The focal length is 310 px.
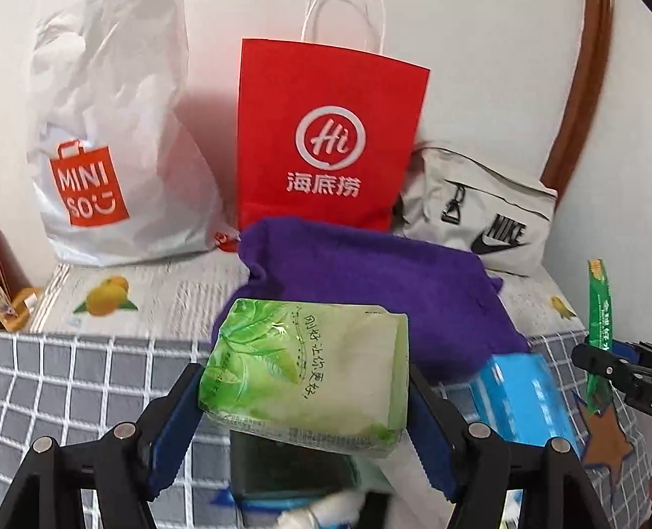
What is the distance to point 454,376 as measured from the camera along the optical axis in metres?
0.30

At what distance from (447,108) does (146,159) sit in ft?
1.63

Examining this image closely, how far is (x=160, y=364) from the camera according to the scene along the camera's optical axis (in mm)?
241

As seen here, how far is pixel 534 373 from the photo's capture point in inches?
10.19

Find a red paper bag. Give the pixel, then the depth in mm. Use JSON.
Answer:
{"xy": [326, 134], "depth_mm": 357}

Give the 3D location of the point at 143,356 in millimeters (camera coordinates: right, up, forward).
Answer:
(-167, -83, 240)

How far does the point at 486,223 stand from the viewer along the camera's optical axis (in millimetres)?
445

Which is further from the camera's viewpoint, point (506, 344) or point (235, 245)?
point (235, 245)

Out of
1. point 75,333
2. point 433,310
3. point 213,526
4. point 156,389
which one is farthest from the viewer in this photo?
point 433,310

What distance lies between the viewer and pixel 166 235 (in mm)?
329

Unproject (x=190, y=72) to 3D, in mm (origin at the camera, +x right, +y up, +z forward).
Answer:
(-189, 287, 356)

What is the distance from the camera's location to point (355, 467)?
19.4cm

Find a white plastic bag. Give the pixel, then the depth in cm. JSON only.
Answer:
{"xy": [116, 140], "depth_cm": 22.2}

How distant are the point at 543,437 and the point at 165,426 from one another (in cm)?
30.9

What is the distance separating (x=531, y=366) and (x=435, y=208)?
0.27 metres

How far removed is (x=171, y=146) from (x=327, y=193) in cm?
21.4

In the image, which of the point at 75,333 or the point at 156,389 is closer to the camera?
the point at 156,389

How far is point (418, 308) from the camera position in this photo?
0.38 meters

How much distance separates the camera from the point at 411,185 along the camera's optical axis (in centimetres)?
46.8
